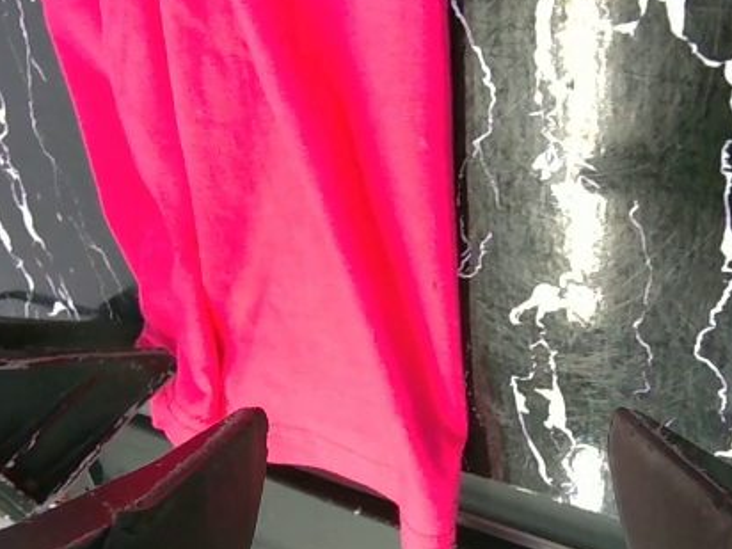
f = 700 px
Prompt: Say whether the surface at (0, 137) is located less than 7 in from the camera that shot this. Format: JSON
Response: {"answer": false}

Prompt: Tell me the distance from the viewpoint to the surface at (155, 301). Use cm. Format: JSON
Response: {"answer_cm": 29.9}

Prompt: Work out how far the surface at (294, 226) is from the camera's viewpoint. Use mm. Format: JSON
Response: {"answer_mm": 242}

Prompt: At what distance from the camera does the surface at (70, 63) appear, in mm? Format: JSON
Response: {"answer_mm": 274}

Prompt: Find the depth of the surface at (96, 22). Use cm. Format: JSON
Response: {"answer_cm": 26.3}

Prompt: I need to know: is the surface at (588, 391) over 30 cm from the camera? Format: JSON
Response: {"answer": false}

